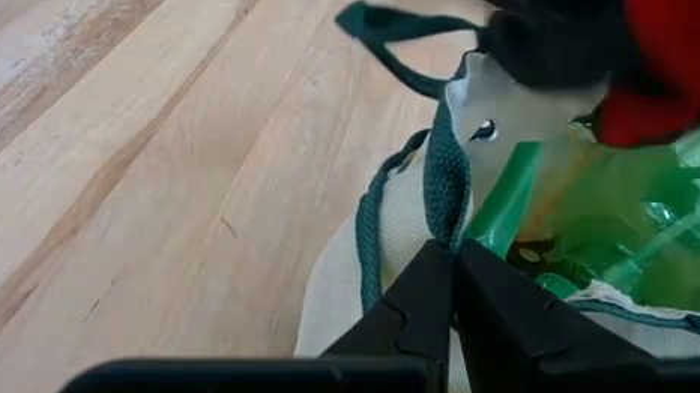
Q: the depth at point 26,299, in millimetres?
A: Roughly 200 mm.
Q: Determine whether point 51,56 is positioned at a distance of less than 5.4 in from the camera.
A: No.
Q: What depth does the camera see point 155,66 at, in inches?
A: Roughly 11.4 in.
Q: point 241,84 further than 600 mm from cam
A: No.
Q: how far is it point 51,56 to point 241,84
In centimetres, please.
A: Roughly 9.6 cm.
